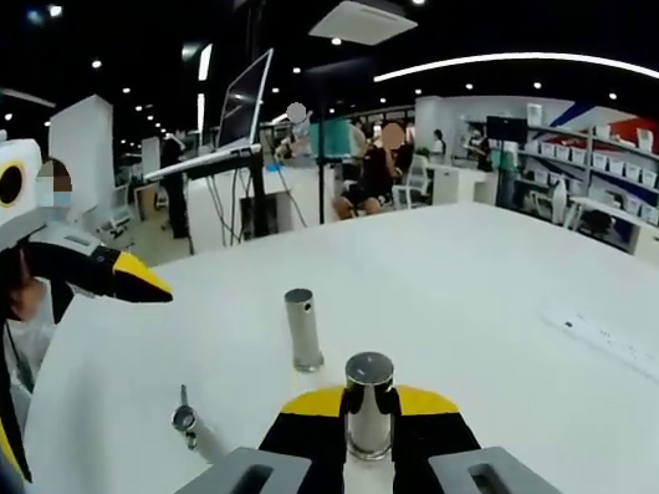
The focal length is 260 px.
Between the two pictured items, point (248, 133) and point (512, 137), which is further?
point (512, 137)

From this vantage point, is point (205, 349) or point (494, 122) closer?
point (205, 349)

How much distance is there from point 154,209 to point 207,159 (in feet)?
14.183

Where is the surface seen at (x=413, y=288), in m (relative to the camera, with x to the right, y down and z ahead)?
(0.098, 0.048, 0.295)

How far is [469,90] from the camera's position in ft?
13.977

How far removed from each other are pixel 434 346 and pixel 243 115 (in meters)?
0.611

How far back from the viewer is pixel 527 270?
1.055 feet

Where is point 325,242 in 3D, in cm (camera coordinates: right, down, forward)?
(-0.8, -0.9, 45.7)

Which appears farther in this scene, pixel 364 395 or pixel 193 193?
pixel 193 193

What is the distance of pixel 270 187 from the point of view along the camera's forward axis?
1.980m

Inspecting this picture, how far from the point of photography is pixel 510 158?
3011 mm

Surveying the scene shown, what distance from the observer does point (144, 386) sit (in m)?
0.156

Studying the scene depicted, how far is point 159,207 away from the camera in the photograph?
376.0 centimetres

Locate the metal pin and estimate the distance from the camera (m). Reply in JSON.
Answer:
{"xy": [368, 403], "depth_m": 0.094}

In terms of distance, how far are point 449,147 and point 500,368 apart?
5852 millimetres

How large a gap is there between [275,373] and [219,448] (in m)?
0.076

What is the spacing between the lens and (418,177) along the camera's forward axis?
350.2 cm

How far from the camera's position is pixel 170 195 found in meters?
2.994
